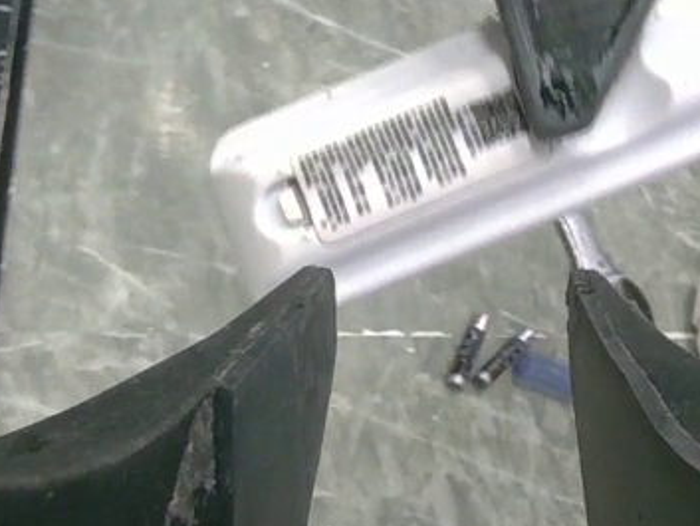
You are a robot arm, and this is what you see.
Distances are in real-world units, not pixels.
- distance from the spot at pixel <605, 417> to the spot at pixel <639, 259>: 443 mm.
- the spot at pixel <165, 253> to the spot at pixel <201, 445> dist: 356 mm.
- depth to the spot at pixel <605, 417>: 102 mm.
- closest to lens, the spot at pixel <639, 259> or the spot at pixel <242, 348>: The spot at pixel <242, 348>.
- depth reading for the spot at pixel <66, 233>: 422 mm.
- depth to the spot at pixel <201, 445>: 86 mm.
